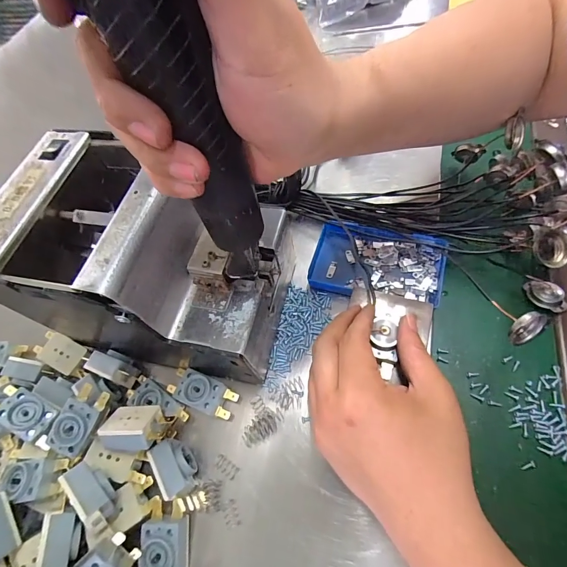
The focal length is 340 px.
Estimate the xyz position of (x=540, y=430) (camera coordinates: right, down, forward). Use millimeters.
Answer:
(194, 111, 256)

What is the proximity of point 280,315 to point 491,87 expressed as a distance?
0.23 m

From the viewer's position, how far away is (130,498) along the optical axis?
0.790 ft

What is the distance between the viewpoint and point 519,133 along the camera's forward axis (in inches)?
10.76

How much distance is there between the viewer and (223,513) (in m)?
0.24

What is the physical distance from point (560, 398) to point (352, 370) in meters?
0.19

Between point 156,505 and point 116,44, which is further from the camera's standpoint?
point 156,505

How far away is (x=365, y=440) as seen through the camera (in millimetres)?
191

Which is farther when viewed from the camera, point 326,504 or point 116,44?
point 326,504

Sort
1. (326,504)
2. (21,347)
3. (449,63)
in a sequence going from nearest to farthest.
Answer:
(449,63), (326,504), (21,347)

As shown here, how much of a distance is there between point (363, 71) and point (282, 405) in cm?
23.0

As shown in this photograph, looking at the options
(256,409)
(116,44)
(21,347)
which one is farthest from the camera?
(21,347)

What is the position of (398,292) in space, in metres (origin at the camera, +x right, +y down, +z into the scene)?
(0.102, 0.008, 0.299)

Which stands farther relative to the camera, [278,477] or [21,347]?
[21,347]

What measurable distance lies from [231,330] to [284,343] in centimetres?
8.2

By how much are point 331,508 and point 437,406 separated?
0.10 m

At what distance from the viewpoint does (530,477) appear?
24.4cm

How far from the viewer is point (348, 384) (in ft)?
0.65

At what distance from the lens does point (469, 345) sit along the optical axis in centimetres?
29.5

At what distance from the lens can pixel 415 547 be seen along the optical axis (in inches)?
7.17

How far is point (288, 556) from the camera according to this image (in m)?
0.22

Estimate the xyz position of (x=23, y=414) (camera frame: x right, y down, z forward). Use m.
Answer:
(-0.196, 0.098, 0.255)

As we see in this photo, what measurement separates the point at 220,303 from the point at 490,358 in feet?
0.76
